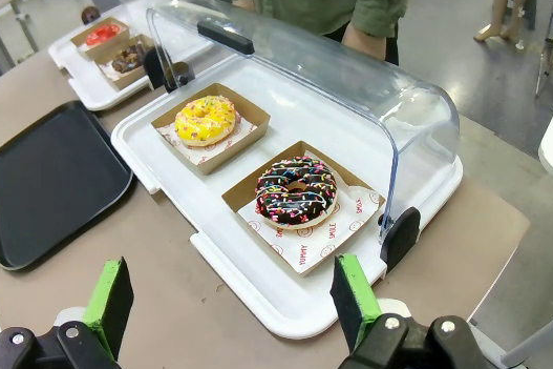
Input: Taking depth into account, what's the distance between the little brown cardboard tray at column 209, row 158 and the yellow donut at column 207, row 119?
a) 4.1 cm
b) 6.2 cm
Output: b
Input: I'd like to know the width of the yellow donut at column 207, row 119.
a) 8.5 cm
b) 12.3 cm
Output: a
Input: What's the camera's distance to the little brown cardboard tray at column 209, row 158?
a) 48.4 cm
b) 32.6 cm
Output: a
